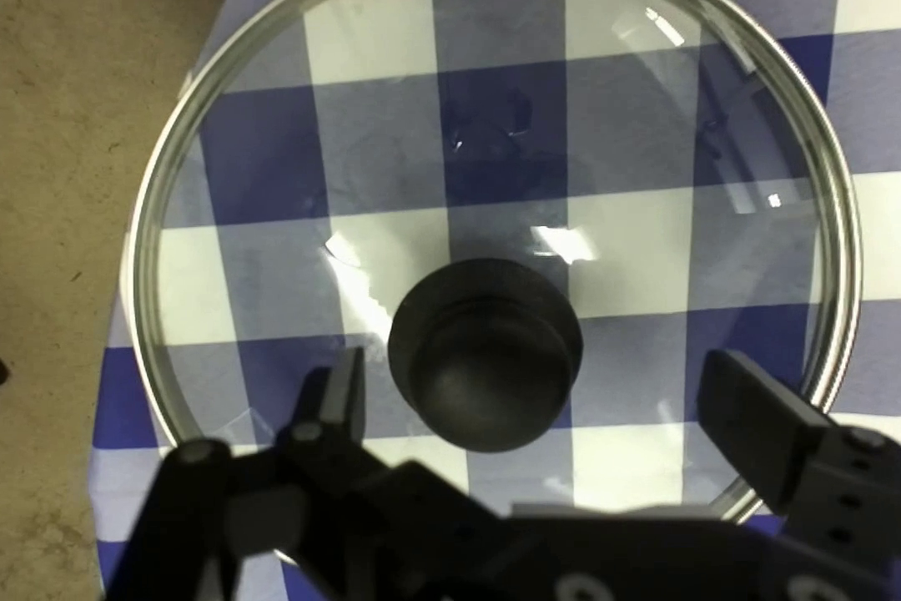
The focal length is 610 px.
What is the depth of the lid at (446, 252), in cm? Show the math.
Actual span ≈ 24.3 cm
Edges: (130, 244), (857, 263)
Span in the image = √((857 - 130)² + (263 - 244)²) = 727 px
Depth = focal length × actual span / span in the image = 610 × 24.3 / 727 = 20.4 cm
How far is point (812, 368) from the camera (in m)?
0.215
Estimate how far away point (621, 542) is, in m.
0.092
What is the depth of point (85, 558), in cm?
120.4
